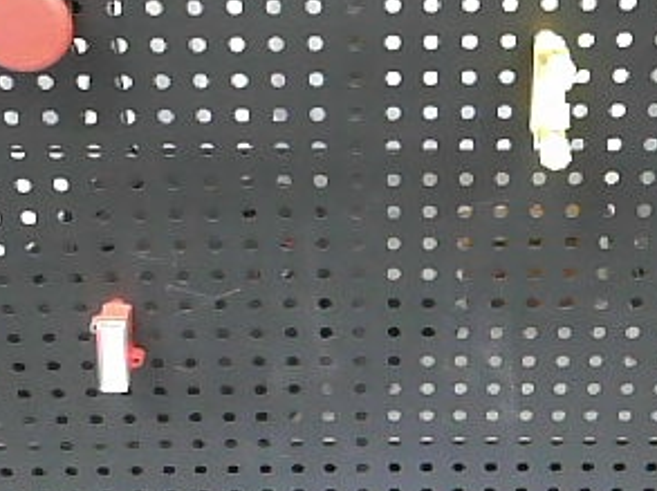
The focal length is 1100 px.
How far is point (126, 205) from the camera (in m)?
0.479
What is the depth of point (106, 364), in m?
0.499
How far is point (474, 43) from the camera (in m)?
0.450
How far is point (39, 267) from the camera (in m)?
0.493
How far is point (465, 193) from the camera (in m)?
0.481
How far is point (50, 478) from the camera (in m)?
0.550
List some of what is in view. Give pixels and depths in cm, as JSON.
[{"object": "black perforated pegboard panel", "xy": [196, 133], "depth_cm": 46.4}]
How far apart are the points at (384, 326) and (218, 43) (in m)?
0.152
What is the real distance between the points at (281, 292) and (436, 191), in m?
0.086
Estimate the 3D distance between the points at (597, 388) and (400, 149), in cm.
15.3
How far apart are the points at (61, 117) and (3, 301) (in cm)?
9.8
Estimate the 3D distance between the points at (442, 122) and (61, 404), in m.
0.230
